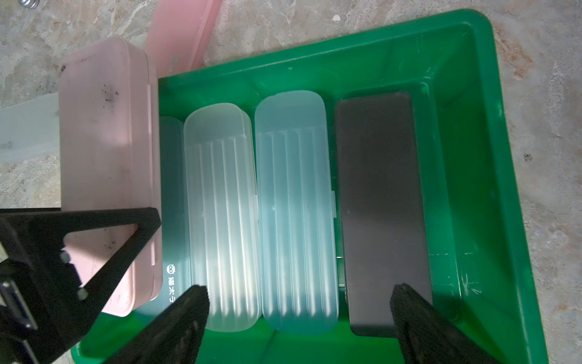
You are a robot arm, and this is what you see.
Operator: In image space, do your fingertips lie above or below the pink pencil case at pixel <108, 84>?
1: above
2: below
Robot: 2
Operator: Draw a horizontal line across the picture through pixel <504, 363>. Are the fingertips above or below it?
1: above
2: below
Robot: 1
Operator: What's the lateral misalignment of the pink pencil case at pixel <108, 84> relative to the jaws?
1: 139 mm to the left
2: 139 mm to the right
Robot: 1
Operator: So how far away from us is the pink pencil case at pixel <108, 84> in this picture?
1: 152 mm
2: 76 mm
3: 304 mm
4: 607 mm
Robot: 1
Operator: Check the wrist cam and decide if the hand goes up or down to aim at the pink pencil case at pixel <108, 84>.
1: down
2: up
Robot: 2
